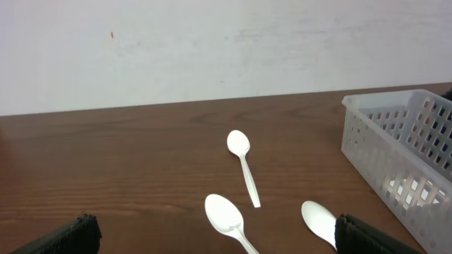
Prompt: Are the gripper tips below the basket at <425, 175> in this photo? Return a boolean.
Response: true

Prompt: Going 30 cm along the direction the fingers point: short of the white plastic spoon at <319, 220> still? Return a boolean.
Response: false

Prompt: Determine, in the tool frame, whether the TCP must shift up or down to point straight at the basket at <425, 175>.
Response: down

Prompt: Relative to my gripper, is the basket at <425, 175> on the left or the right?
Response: right

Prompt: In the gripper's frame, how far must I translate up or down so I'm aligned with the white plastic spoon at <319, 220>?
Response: 13.7 cm down

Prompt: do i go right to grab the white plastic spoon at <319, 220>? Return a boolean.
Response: true

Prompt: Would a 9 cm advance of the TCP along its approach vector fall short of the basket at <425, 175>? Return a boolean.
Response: true

